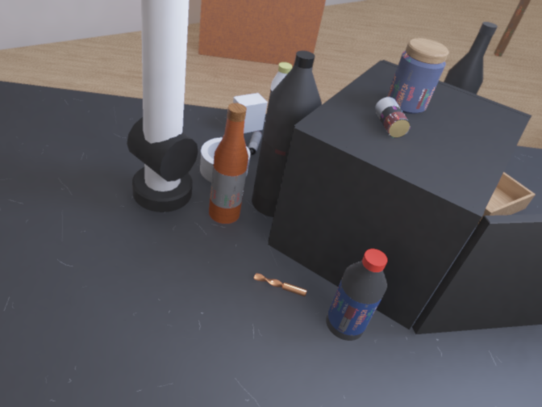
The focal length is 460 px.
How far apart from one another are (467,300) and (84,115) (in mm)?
874

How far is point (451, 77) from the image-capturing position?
1053mm

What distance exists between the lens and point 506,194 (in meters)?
1.07

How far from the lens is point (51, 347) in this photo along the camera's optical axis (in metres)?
0.63

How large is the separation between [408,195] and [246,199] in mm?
373

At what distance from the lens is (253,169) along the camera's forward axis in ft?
3.29

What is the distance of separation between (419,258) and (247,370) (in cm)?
29.2

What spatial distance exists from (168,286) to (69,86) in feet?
6.84

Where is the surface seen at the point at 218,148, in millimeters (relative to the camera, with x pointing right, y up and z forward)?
(-88, 93, 778)

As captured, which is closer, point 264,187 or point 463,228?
point 463,228

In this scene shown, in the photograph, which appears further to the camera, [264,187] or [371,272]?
[264,187]

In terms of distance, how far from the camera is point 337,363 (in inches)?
27.20

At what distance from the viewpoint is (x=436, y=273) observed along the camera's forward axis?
0.67 metres

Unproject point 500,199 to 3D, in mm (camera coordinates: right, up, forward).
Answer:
(500, 10, 1056)

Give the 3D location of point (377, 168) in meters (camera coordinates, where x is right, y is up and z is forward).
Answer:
(0.142, 0.047, 0.639)

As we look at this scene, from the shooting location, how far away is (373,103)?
77.0 centimetres

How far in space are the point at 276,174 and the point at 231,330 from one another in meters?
0.29

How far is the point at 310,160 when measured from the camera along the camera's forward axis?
0.69 meters

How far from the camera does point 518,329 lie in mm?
797

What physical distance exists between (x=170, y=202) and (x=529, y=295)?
1.977ft
